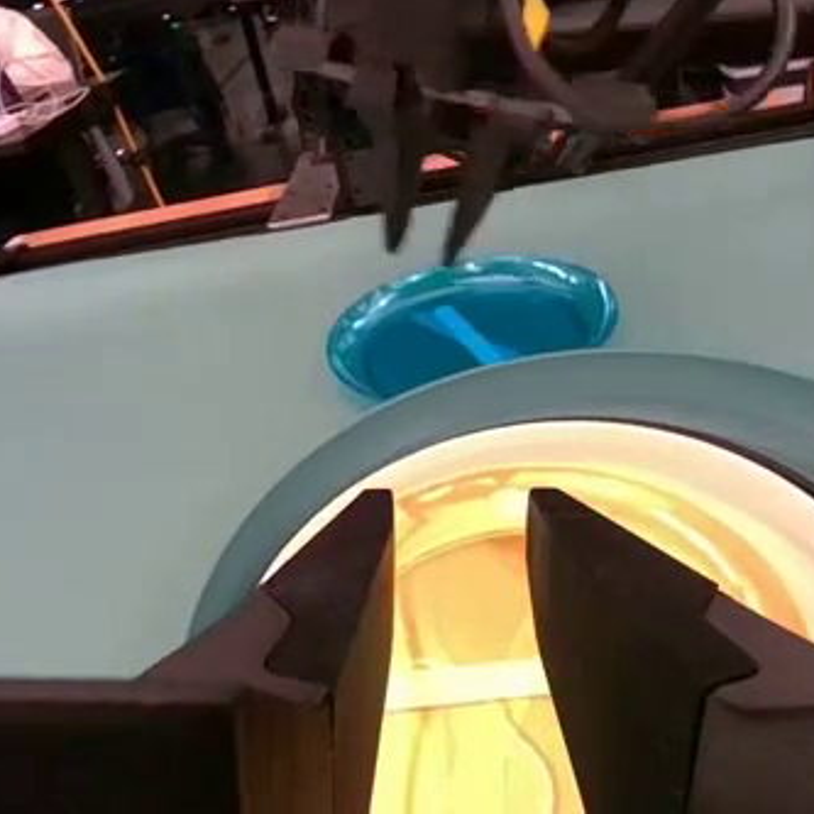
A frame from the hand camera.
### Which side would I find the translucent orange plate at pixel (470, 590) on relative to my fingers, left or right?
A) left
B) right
B

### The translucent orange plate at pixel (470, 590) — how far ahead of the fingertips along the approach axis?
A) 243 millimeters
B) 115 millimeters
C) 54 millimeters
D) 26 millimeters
B

